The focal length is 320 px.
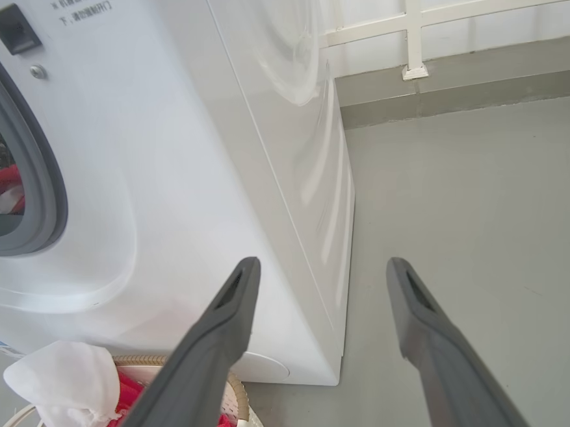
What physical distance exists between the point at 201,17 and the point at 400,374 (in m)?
0.461

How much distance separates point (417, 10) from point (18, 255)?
42.05 inches

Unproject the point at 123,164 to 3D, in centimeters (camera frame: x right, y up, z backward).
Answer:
(-10.3, 3.1, -21.5)

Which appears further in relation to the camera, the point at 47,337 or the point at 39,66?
the point at 47,337

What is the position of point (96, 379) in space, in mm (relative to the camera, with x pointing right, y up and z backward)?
(-226, -199, -379)

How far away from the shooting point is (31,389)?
1.145 ft

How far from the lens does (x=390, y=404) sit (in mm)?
397

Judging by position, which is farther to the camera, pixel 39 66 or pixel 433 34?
pixel 433 34

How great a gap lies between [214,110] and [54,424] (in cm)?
39.8

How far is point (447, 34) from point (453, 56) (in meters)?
0.073

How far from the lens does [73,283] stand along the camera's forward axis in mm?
370

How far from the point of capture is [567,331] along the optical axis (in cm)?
39.3

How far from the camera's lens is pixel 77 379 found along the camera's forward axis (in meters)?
0.369

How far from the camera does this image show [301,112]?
36.2cm

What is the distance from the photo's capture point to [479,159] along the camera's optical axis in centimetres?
73.4

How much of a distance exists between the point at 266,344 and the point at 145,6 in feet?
1.040

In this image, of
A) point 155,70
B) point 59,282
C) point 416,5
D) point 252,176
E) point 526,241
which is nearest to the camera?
point 155,70

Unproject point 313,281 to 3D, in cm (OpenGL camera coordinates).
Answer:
(3.1, -7.5, -34.2)

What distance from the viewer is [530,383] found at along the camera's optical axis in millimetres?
361

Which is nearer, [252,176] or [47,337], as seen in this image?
[252,176]

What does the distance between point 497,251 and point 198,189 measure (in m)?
0.539

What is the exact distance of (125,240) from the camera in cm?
28.8

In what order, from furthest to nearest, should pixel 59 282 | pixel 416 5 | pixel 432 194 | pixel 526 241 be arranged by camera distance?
pixel 416 5 > pixel 432 194 > pixel 526 241 > pixel 59 282
